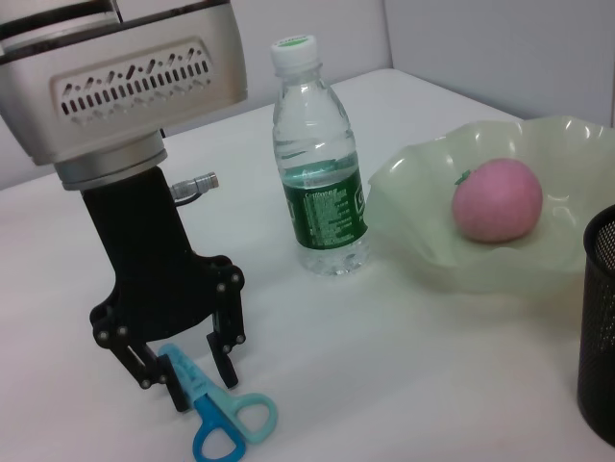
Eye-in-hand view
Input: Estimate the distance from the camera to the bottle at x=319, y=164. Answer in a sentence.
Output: The camera is 0.408 metres from the bottle at x=319, y=164.
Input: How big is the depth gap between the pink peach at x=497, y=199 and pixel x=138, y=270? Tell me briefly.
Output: Just about 0.114 metres.
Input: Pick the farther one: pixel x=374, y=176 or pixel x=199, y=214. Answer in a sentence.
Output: Pixel x=199, y=214 lies farther out.
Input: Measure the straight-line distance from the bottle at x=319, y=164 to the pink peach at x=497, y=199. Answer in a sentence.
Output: They're about 0.132 metres apart.
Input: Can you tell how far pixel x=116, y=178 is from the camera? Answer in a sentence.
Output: It's 0.276 metres away.
